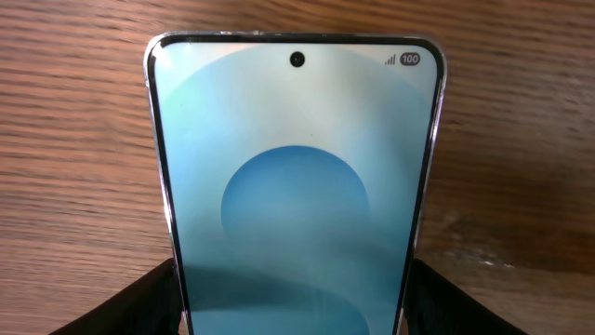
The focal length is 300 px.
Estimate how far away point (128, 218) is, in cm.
9.4
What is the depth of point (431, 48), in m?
0.068
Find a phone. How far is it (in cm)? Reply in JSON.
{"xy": [296, 114], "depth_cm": 7.1}
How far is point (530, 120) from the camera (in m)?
0.085
